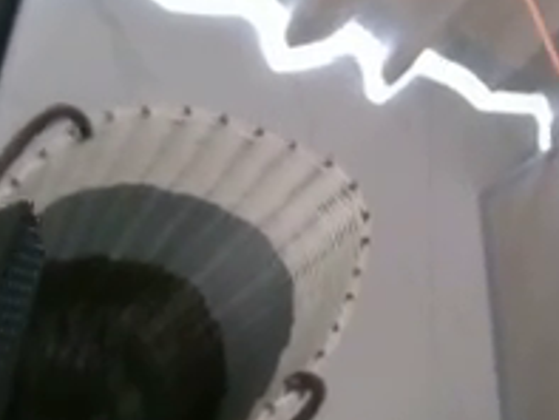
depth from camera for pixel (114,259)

approximately 113 cm

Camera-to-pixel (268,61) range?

approximately 158 cm

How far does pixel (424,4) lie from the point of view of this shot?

approximately 153 cm

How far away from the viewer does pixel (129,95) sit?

approximately 144 cm

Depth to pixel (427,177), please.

approximately 162 cm

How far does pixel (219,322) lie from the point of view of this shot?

approximately 115 cm

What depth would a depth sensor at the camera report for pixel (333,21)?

approximately 158 cm

